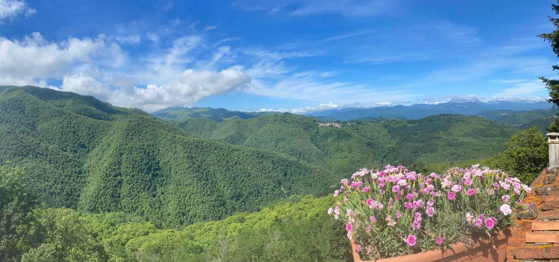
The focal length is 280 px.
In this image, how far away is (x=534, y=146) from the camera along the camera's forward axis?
14095 millimetres

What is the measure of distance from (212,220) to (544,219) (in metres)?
80.9

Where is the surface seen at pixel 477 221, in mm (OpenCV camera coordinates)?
(1307, 593, 1878)

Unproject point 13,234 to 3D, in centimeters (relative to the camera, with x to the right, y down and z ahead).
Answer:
(-1047, 405, 1050)

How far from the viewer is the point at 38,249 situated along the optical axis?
1002 cm

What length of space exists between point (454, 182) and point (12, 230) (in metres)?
15.0

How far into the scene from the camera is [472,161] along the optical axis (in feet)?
155

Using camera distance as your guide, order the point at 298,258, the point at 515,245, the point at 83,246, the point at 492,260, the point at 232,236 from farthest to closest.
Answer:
the point at 232,236 → the point at 298,258 → the point at 83,246 → the point at 515,245 → the point at 492,260

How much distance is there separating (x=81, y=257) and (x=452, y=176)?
1407cm

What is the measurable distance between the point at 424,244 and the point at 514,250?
1.08 metres

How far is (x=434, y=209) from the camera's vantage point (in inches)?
80.3

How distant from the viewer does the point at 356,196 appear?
7.45ft

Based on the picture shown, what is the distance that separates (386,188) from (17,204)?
1475 cm

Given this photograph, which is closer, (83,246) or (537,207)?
(537,207)

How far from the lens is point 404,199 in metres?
2.21

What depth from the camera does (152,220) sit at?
67.9 metres

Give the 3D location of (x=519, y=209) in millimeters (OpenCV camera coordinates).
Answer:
(1970, 637, 2344)

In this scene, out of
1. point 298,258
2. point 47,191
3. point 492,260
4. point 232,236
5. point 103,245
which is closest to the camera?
point 492,260

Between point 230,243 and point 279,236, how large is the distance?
10.7 metres

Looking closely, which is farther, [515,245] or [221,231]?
[221,231]

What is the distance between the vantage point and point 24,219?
35.5 feet

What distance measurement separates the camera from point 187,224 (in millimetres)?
76394

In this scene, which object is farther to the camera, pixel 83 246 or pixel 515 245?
pixel 83 246
